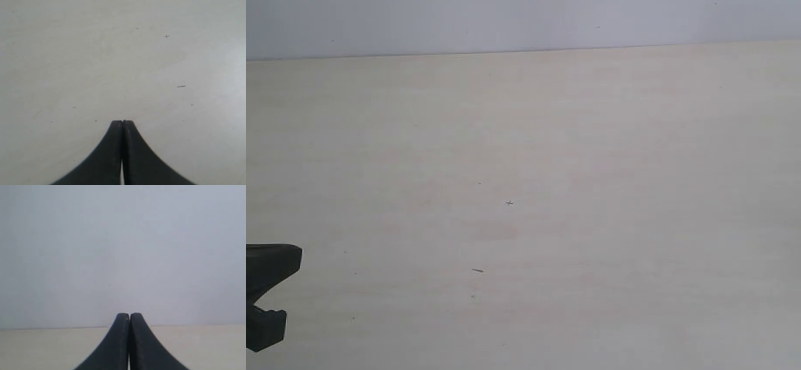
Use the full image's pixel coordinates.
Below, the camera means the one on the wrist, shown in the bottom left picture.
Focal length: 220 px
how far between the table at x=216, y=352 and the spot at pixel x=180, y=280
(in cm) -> 21.7
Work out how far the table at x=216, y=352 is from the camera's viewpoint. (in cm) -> 59.8
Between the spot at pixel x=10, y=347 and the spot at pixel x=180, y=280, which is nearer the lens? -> spot at pixel x=180, y=280
